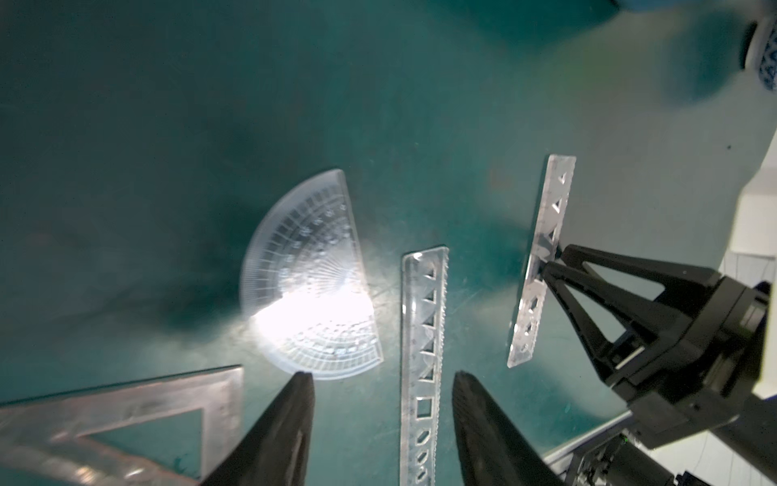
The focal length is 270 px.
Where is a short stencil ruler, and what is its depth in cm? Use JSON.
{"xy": [550, 211], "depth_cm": 20.0}
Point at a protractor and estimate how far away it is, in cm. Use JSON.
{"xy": [311, 278], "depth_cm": 12.6}
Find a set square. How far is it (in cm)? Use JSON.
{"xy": [125, 405], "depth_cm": 10.3}
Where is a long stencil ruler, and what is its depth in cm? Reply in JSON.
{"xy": [424, 336], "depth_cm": 16.9}
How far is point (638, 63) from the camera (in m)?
0.21
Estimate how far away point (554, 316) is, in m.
0.24
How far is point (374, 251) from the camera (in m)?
0.14
